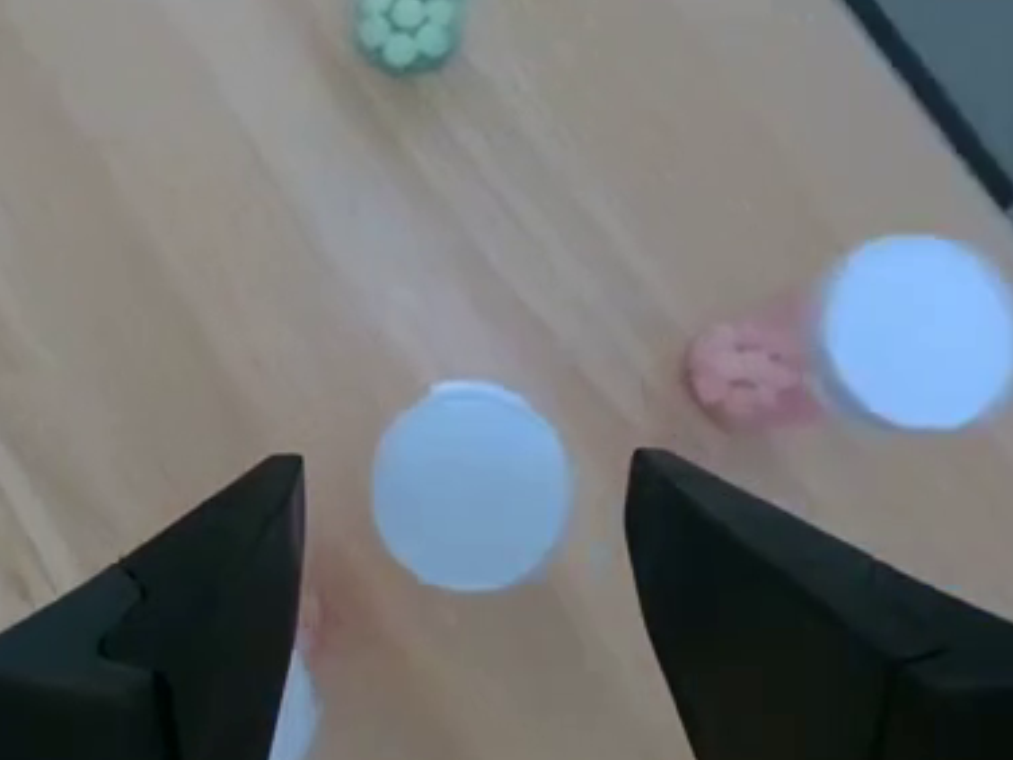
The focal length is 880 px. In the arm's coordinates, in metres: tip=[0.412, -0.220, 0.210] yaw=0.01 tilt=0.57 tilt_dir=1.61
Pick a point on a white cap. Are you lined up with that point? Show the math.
White cap: at (472, 470)
Going straight down, the gripper lands at: (469, 491)
Gap right in the image ≈ 0.001 m
Gap up in the image ≈ 0.003 m
Image right, in the arm's axes = (cos(yaw), sin(yaw)) = (cos(0.01), sin(0.01)) = (1.000, 0.010)
Image up, in the arm's axes = (-sin(yaw), cos(yaw)) = (-0.010, 1.000)
Move = gap right × image right + gap up × image up = 0.001 × (1.000, 0.010) + 0.003 × (-0.010, 1.000) = (0.001, 0.003) m
New position = tip + move = (0.412, -0.220) + (0.001, 0.003) = (0.413, -0.217) m
Length of the move = √(0.001² + 0.003²) = 0.003 m
Lined up (within 0.02 m)? 0.003 < 0.02, so yes
